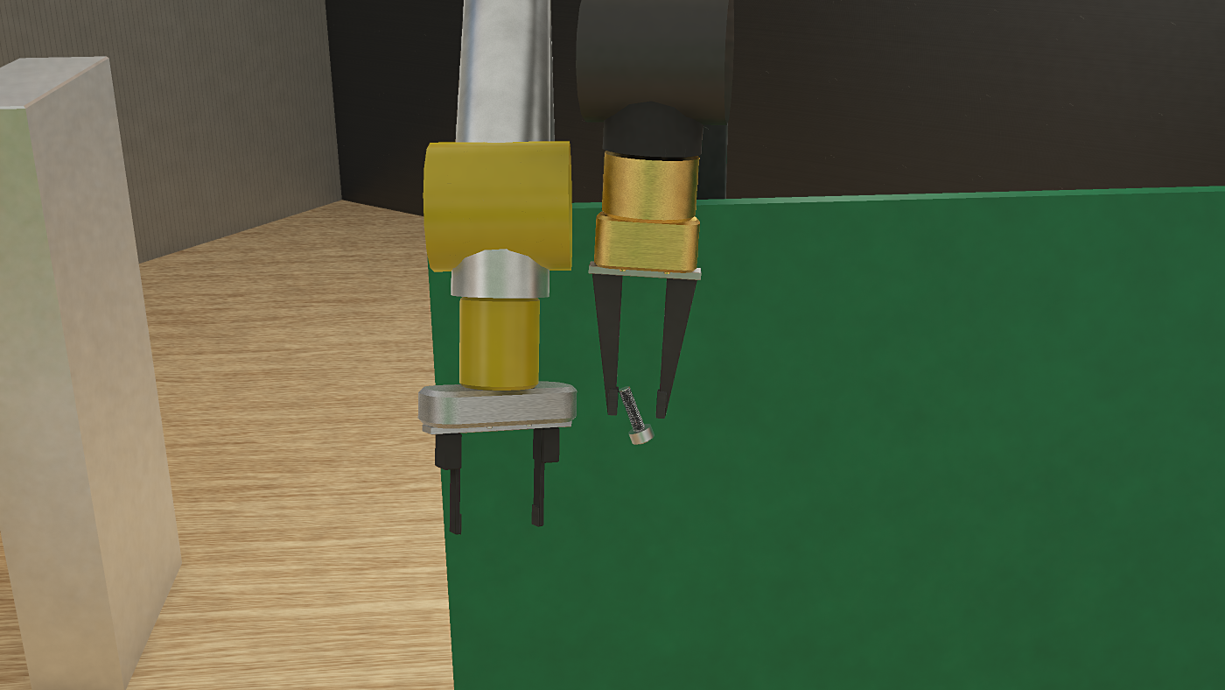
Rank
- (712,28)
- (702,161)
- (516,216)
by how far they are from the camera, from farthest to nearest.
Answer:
(702,161) → (516,216) → (712,28)

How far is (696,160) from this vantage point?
1006 millimetres

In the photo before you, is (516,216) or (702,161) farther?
(702,161)

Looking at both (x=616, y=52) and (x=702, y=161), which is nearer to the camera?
(x=616, y=52)

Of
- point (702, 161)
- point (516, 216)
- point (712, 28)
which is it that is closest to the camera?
point (712, 28)

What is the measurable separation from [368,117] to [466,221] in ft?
17.098

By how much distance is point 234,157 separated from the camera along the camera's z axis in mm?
5733

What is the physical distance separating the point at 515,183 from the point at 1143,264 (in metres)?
0.712

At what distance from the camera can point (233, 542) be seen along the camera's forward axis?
334.9 centimetres

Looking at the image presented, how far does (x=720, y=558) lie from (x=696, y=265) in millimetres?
528

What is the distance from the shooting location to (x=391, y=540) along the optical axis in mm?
3351

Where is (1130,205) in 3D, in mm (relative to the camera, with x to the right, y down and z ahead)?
(519, -140, 1347)

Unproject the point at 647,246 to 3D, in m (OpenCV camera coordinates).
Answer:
(0.026, -0.074, 1.018)

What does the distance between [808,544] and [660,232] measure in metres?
0.571

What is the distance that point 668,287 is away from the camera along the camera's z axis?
104.0 centimetres

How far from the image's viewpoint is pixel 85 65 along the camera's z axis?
2.704 m

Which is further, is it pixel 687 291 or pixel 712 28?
pixel 687 291

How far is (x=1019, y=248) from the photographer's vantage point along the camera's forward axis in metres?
1.355

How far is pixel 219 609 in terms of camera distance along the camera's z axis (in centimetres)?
306.9

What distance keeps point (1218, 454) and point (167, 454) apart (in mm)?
3040

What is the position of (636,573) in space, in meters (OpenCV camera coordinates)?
(0.026, 0.248, 1.464)

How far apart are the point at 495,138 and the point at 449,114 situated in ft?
15.826

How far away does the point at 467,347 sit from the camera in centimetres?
104.6
